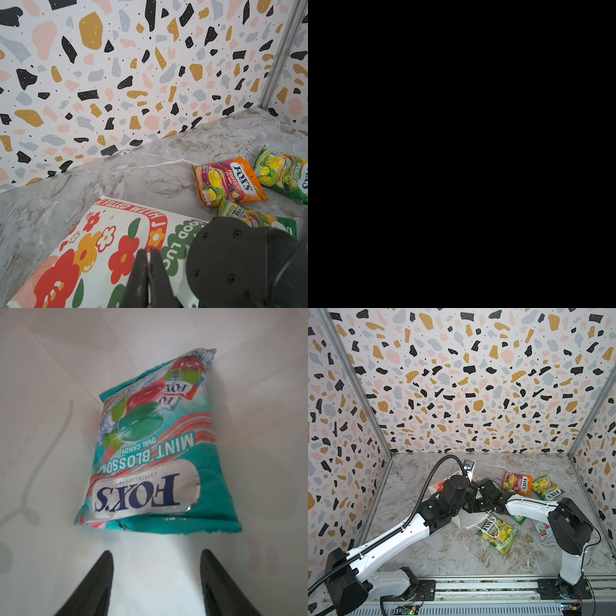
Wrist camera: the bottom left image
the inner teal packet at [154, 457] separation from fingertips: 7 centimetres
